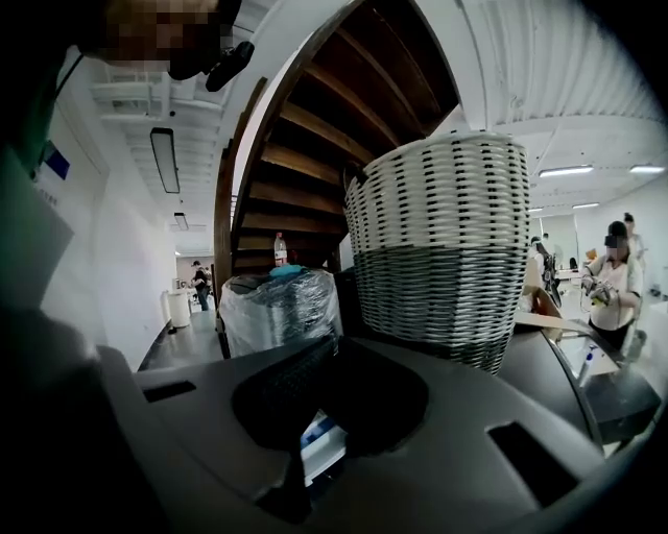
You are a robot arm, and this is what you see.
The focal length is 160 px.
From where the picture was taken, the wooden staircase at (314, 137) is about 895 mm away.
The distance between the lens and the spot at pixel (255, 245) is 1464 mm.
The distance from the camera to the spot at pixel (309, 289) is 749 mm.
The depth of the spot at pixel (418, 246) is 200 mm.
The camera sees the spot at pixel (222, 198) at a depth of 1283 mm.
Going straight from the spot at pixel (255, 245) to the wooden staircase at (314, 137) covers 1095 mm.
